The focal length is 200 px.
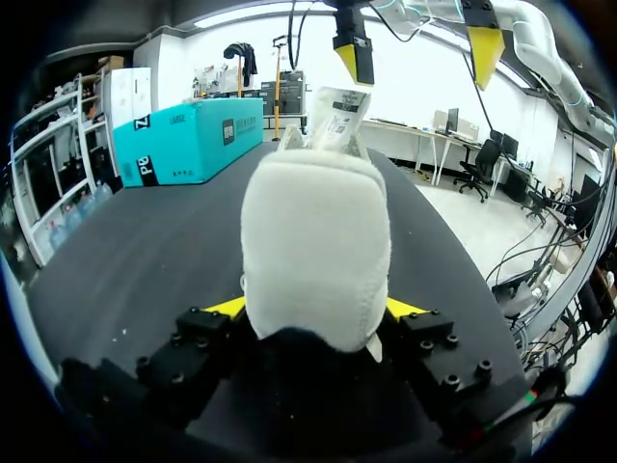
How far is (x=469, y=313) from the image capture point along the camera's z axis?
0.434 feet

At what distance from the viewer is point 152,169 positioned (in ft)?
1.03

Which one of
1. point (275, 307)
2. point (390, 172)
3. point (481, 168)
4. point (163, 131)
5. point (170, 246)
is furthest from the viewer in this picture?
point (481, 168)

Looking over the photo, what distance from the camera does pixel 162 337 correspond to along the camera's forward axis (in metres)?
0.10

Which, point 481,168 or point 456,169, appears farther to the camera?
point 456,169

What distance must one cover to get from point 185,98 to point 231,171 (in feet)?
11.92

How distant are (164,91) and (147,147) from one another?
134.03 inches

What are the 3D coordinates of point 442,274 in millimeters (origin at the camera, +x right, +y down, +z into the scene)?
(134, 49, 175)

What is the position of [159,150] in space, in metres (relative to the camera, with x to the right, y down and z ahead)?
(-0.300, -0.148, 0.292)

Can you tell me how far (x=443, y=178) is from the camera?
9.038 ft

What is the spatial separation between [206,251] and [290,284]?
168 millimetres

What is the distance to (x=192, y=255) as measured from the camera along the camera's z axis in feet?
0.60

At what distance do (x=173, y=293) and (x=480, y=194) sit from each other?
3.30 m

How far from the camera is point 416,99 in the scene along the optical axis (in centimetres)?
238.7

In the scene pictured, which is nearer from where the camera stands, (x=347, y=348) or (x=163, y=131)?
(x=347, y=348)

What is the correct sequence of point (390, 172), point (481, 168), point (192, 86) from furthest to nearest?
point (192, 86) > point (481, 168) > point (390, 172)

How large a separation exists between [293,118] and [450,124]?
2.33 meters

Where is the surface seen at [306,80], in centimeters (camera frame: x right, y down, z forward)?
(-10.2, -208.7, 235.7)

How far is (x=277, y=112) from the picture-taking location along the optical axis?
6.846 ft

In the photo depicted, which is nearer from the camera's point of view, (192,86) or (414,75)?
(414,75)

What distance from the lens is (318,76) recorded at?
234.1 centimetres

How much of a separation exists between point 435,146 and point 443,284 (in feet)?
10.70

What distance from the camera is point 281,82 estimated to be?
2158 millimetres
